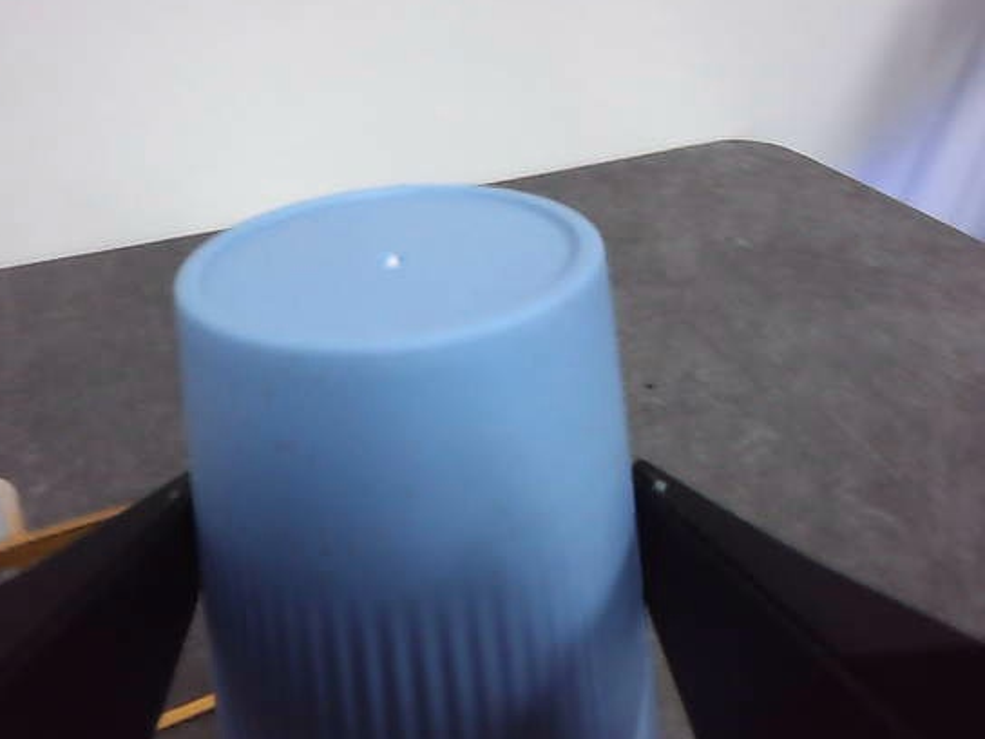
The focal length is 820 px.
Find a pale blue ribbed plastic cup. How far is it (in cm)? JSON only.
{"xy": [402, 395], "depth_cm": 8.7}
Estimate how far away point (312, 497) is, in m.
0.09
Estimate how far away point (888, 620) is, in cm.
8.3
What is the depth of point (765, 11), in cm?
70.7
